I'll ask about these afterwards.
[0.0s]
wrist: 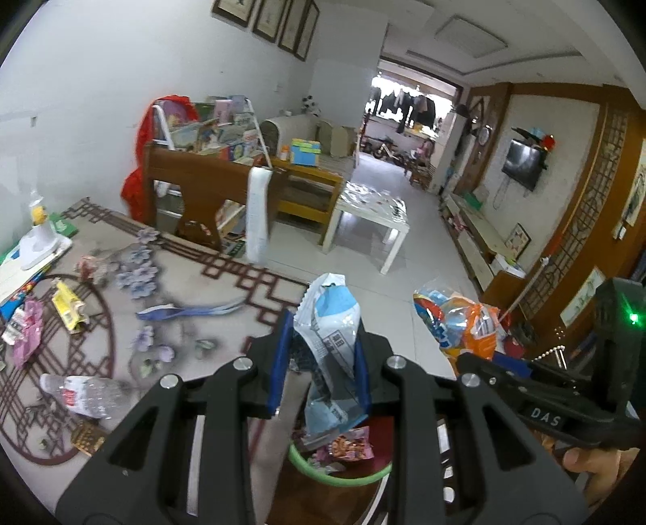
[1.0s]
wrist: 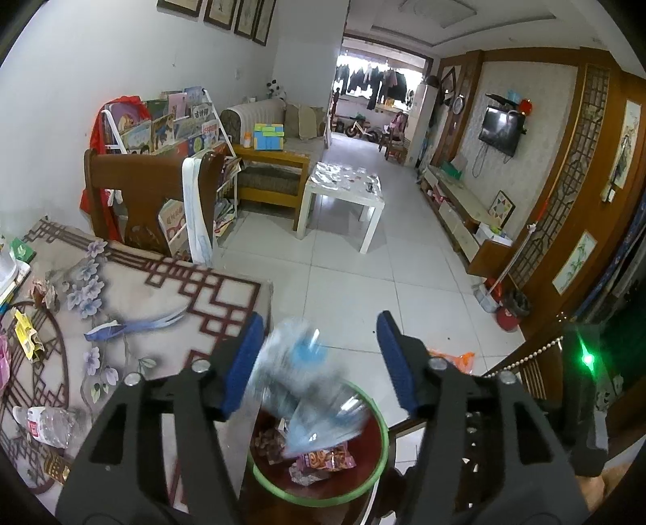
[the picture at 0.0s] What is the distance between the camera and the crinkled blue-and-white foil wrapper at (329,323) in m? 0.10
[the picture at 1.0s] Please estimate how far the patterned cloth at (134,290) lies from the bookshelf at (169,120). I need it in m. 1.07
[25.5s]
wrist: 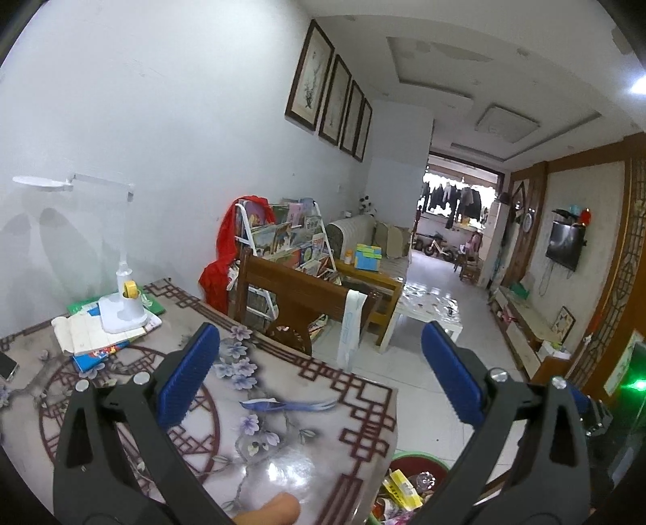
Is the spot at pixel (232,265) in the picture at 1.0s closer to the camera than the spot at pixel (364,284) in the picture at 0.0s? Yes
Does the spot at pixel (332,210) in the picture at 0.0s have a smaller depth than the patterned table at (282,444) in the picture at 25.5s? No
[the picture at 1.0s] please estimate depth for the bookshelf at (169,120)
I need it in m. 0.99
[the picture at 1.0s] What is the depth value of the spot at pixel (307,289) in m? 1.49
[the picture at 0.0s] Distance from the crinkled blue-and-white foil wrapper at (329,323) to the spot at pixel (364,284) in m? 1.71
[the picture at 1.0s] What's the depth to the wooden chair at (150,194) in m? 0.43
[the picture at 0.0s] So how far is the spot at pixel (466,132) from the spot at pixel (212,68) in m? 4.28
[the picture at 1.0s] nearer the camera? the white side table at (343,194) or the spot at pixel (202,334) spot at pixel (202,334)
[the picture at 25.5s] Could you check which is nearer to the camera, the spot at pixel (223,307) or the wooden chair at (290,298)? wooden chair at (290,298)
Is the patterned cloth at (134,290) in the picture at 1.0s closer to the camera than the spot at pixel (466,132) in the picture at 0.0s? Yes
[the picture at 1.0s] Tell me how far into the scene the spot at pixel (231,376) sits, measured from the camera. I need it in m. 0.08
